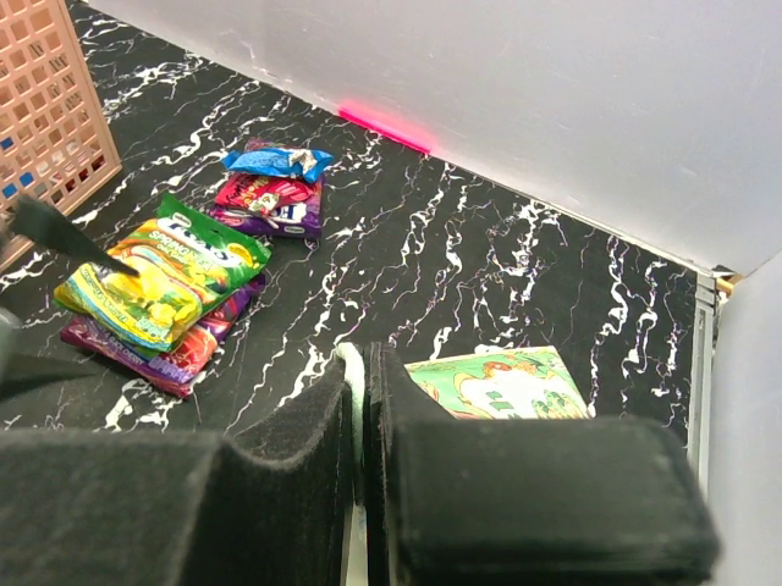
Q1. Would you need to add to the yellow-green snack packet at (191,261)'s x-coordinate to reach the centre's x?
A1. Yes.

Q2. Which half of the photo would a careless crop have to discard to lose the yellow-green snack packet at (191,261), right or left?
A2. Left.

Q3. After a quarter turn clockwise of the image, which of the yellow-green snack packet at (191,261) or the blue packet at (273,161) lies closer to the right edge?
A3. The blue packet.

Q4. Scanning this image right to left, as in Arabic, would you reach the blue packet at (273,161) after or before the centre?
A4. After.

